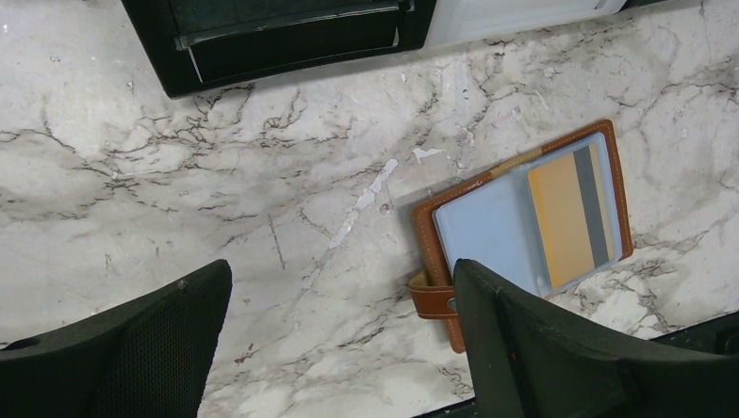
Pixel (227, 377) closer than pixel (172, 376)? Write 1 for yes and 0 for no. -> 0
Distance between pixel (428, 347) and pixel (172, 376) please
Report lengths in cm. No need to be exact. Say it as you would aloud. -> Nineteen centimetres
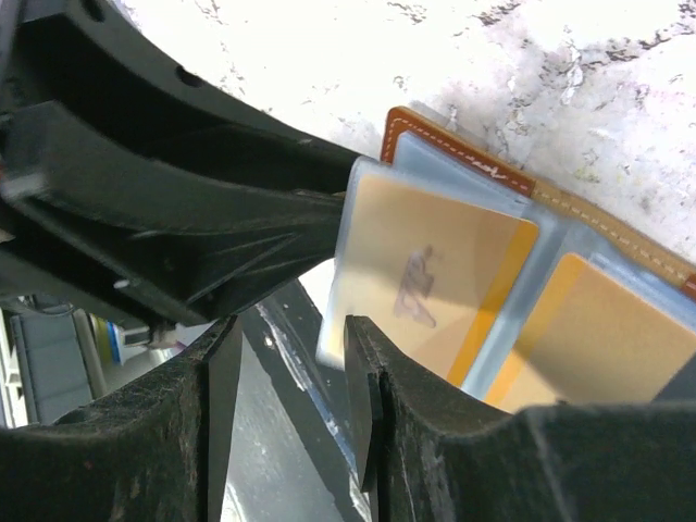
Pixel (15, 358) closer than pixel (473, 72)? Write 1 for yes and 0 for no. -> 0
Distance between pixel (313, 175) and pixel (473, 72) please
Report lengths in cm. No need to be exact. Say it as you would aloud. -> Six centimetres
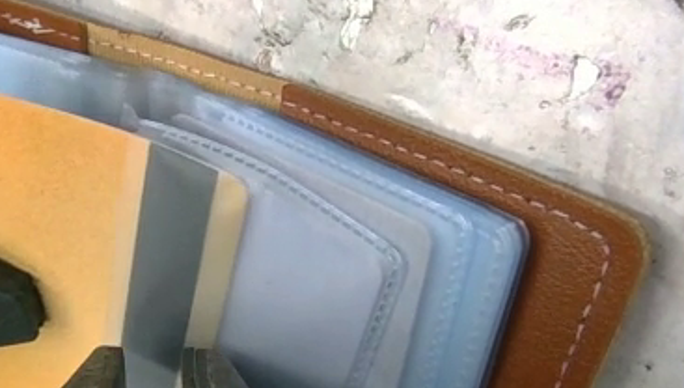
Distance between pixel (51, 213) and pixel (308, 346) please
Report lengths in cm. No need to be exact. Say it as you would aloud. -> Five centimetres
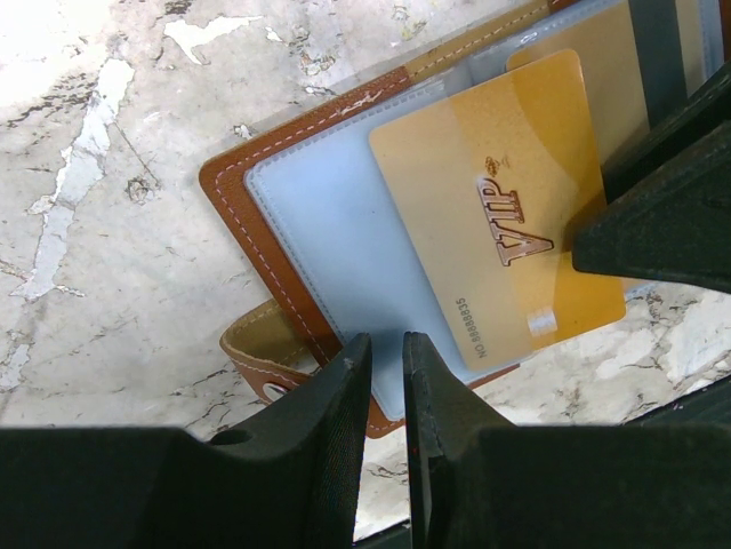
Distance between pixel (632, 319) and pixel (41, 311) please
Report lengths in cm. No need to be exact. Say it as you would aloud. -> Nineteen centimetres
